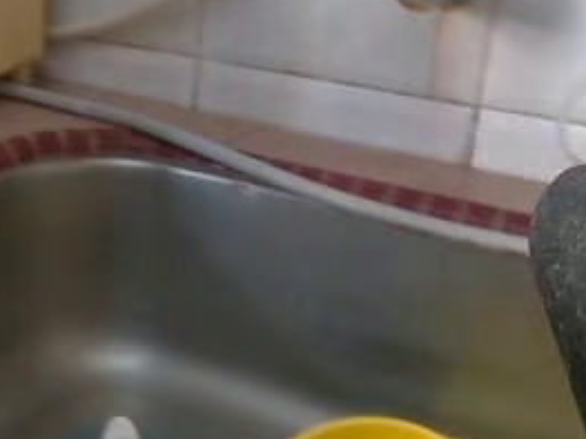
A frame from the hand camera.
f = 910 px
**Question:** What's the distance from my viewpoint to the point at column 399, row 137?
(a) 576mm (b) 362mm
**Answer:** a

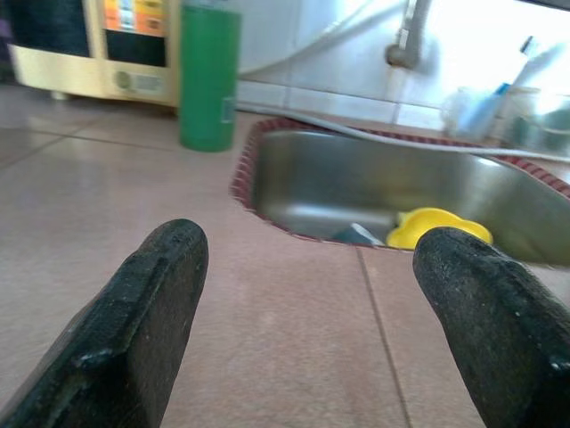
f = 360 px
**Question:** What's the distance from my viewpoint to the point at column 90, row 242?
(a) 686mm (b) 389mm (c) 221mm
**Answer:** c

